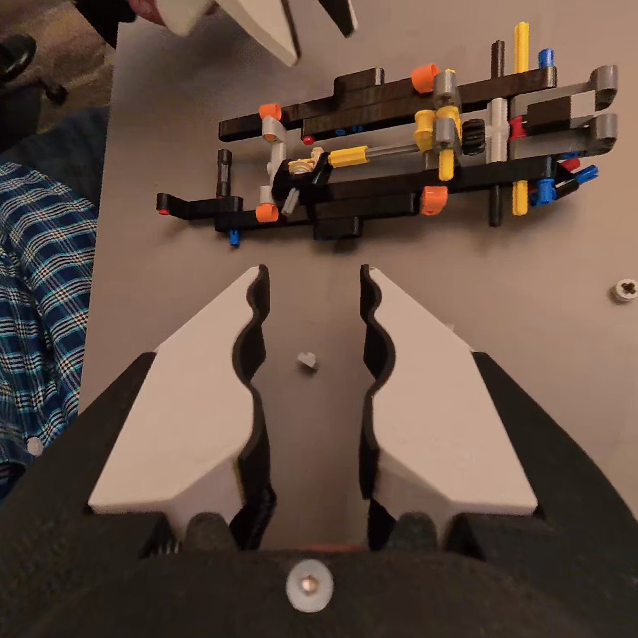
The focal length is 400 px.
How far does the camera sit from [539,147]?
144mm

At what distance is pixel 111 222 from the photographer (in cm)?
23.8

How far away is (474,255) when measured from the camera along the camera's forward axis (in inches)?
6.53

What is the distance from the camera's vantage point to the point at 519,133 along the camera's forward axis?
14.6 cm

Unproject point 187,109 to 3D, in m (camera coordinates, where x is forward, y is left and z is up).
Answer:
(0.243, 0.082, 0.130)

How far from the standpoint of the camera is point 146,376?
0.279 ft

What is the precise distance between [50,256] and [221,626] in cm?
25.6

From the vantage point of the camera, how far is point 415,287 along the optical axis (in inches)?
6.70

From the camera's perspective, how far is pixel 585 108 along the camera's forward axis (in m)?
0.13

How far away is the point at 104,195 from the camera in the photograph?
0.25 m

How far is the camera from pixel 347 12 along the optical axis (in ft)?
0.58

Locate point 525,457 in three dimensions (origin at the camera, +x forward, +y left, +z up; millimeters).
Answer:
(71, -36, -24)

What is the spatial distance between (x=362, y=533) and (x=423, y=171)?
14.1cm

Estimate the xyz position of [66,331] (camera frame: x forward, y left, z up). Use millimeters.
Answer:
(224, 142, -6)
